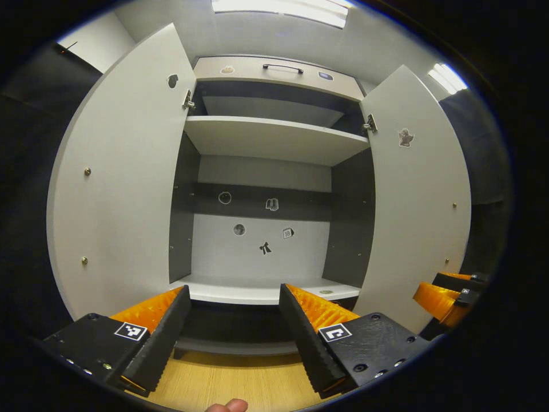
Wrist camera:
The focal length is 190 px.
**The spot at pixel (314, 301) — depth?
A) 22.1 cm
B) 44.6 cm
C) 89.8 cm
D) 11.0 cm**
D)

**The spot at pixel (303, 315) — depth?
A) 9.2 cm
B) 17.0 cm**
A)

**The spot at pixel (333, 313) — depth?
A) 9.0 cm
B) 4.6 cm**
A)

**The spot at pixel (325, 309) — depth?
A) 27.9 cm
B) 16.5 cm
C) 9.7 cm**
C)

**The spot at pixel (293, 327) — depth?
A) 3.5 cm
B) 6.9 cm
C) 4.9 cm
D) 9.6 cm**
D)

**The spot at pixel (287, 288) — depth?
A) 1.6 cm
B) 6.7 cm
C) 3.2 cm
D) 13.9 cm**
D)

